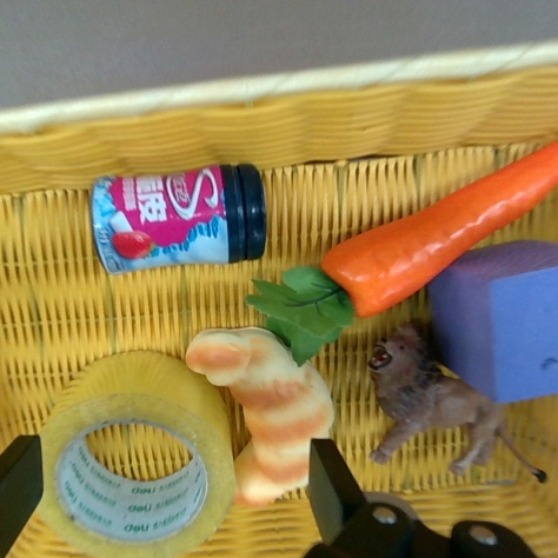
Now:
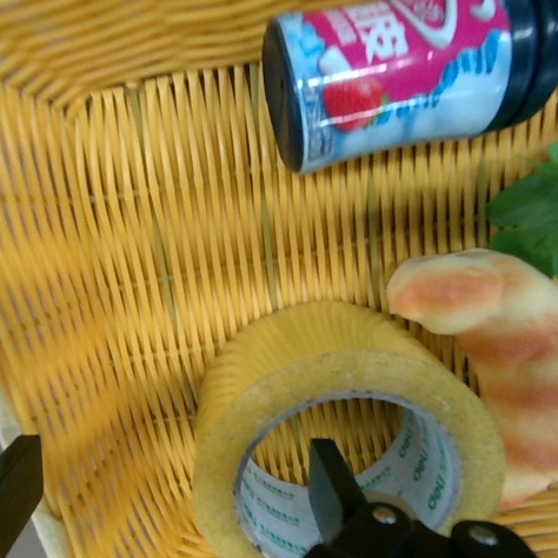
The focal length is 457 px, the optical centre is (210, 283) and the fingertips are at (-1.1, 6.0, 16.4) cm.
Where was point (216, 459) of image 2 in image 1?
[43, 454]
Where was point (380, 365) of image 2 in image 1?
[150, 405]
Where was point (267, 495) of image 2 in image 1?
[97, 483]
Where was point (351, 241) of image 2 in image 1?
[168, 312]
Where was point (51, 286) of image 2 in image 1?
out of view
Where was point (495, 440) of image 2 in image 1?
[226, 460]
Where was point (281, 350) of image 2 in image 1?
[98, 385]
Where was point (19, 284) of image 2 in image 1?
out of view
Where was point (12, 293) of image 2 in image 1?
out of view
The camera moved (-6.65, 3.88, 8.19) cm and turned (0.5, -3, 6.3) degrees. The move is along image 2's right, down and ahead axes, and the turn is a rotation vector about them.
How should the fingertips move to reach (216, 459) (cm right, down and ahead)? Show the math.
Same point in image 1: (43, 454)
Lens distortion: small
Corrected for the turn = (43, 454) rotated by (-0.5, 3, -6.3) degrees = (89, 471)
Disparity in x = 89 − 216 = -127 px
Pixels from centre = 89 − 210 = -121 px
Depth = (focal length × move right − pixels from centre × move ahead) / disparity = (457 × (-6.65) − (-121) × 8.19) / (-127) = (-3039.05 − (-990.99)) / (-127) = -2048.06 / (-127) = 16.1 cm
Right of the camera = (x − centre x) × depth / focal length = (216 − 210) × 16.1 / 457 = 0.2 cm
Down from the camera = (y − centre y) × depth / focal length = (459 − 283) × 16.1 / 457 = 6.2 cm
From the fingertips = (right, down, depth) − fingertips = (0.2, 6.2, 16.1) − (-1.1, 6.0, 16.4) = (1.3, 0.2, -0.3) cm
Is that point where the fingertips would close? yes
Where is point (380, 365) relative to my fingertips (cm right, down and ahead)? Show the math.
Same point in image 1: (150, 405)
Lens distortion: small
Corrected for the turn = (150, 405) rotated by (-0.5, 3, -6.3) degrees = (188, 413)
Disparity in x = 188 − 380 = -192 px
Pixels from centre = 188 − 210 = -22 px
Depth = (focal length × move right − pixels from centre × move ahead) / disparity = (457 × (-6.65) − (-22) × 8.19) / (-192) = (-3039.05 − (-180.18)) / (-192) = -2858.87 / (-192) = 14.9 cm
Right of the camera = (x − centre x) × depth / focal length = (380 − 210) × 14.9 / 457 = 5.5 cm
Down from the camera = (y − centre y) × depth / focal length = (365 − 283) × 14.9 / 457 = 2.7 cm
From the fingertips = (right, down, depth) − fingertips = (5.5, 2.7, 14.9) − (-1.1, 6.0, 16.4) = (6.6, -3.3, -1.5) cm
Is that point where the fingertips would close? no
